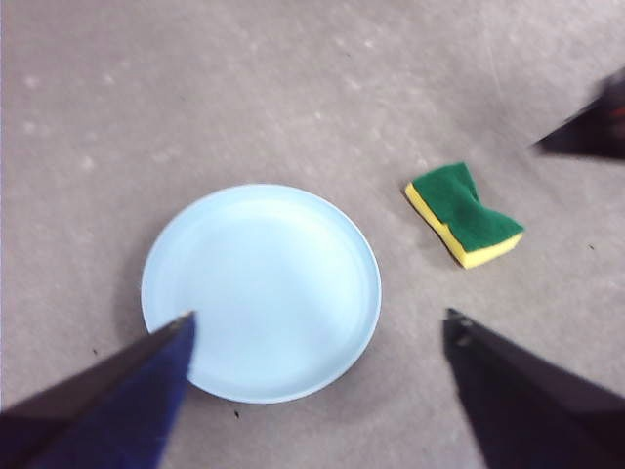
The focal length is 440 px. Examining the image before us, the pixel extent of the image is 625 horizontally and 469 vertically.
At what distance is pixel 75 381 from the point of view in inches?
3.54

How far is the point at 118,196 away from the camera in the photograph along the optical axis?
0.431 metres

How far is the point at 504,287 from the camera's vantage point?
429 mm

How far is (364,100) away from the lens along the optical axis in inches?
21.56

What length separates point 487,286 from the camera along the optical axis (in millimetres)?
426

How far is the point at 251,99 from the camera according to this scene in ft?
1.719

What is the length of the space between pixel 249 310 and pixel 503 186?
1.031 feet

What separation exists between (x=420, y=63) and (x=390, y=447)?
1.566 feet

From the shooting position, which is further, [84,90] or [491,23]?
[491,23]

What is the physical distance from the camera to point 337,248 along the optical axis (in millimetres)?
418

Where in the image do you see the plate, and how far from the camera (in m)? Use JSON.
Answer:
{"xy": [261, 290], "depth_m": 0.392}

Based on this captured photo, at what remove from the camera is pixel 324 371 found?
0.352 metres

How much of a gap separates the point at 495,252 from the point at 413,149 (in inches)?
6.17

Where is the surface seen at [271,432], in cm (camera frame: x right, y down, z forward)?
(-3.6, 14.9, 33.7)

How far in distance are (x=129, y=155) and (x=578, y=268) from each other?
1.549 feet

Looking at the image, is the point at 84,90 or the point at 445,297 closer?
the point at 445,297

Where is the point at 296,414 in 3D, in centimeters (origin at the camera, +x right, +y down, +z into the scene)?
(-1.8, 13.9, 34.5)

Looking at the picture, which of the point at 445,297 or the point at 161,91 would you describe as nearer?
the point at 445,297
